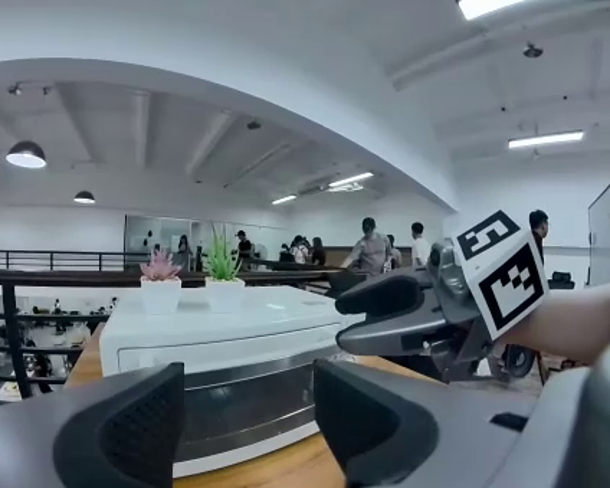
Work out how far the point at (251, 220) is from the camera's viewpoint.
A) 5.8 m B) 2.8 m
A) 5.8 m
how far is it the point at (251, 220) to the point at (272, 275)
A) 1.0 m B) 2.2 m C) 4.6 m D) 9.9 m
C) 4.6 m
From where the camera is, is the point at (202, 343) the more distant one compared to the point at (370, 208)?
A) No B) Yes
A) No
